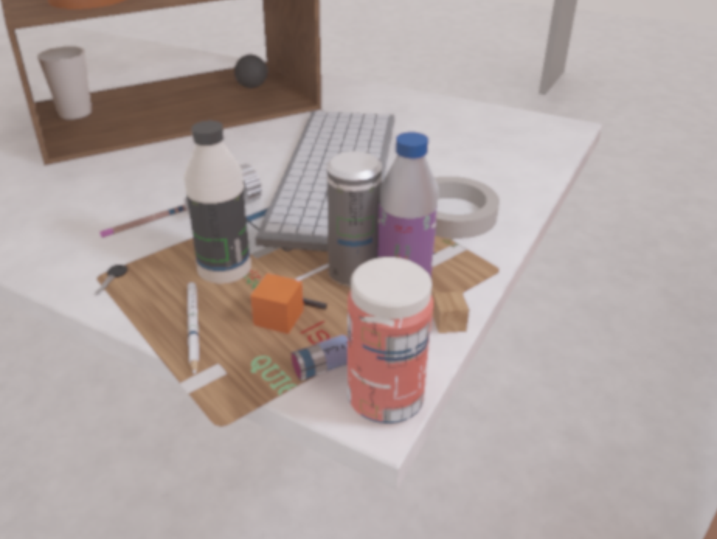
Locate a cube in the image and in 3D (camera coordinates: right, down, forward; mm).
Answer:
[450, 312], at (85, 40, 642)

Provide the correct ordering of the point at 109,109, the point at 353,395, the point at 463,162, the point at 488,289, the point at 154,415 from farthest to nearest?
the point at 154,415 → the point at 109,109 → the point at 463,162 → the point at 488,289 → the point at 353,395

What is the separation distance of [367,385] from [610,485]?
127.8cm

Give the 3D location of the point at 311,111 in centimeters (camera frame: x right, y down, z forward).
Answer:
(-7.5, -25.3, 107.6)

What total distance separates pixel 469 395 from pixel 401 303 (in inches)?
54.93

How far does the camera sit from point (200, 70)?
1231 mm

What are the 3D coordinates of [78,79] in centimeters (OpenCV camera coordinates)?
(-42.9, -29.0, 100.5)

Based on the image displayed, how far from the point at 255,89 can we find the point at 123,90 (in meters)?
0.23

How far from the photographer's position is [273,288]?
64.8cm

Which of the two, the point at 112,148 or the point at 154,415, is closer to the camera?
the point at 112,148

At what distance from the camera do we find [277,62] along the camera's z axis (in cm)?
119.4

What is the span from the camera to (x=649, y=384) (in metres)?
1.88

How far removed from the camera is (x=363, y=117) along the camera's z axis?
1.03 meters

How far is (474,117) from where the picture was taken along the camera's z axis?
1060 millimetres

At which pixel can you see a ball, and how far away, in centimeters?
[250, 70], 109.7 centimeters

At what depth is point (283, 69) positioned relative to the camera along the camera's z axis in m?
1.17

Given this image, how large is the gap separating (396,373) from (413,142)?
0.21 m

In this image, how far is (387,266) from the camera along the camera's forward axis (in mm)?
526

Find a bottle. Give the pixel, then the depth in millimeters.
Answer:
(216,207), 659 millimeters
